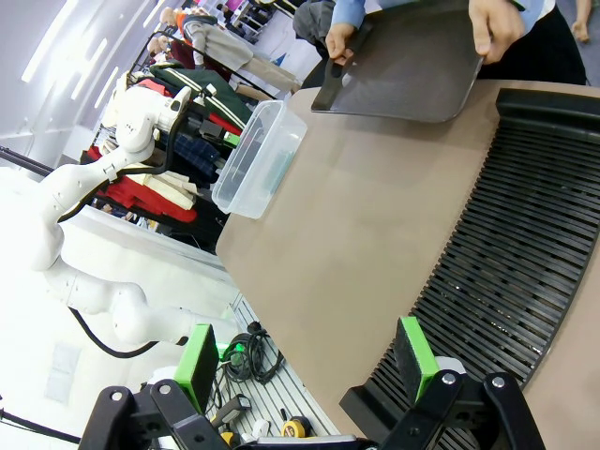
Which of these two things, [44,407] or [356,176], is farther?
[44,407]

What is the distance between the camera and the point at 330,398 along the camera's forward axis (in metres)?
0.487

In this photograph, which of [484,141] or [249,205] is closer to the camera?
[484,141]

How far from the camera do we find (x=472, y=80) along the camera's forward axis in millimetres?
396

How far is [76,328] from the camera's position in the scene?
159.2 cm

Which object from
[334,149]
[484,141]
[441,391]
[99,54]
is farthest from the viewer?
[99,54]

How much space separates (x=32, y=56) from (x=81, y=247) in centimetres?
253.5

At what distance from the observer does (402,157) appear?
56.1cm

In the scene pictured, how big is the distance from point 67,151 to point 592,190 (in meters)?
4.432

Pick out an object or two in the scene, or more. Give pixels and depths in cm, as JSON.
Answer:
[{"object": "black rack", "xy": [525, 253], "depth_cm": 31.6}]

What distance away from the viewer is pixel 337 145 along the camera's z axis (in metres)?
0.734

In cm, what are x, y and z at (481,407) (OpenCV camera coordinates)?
(5.6, 5.5, 8.6)

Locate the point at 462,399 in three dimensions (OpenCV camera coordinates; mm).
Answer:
(50, 52, 88)

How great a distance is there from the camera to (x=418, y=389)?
100mm

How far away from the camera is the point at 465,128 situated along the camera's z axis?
0.465m

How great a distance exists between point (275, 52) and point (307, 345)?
14.001 feet

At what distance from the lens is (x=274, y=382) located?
0.832 meters

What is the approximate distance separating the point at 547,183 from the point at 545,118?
3.49 inches
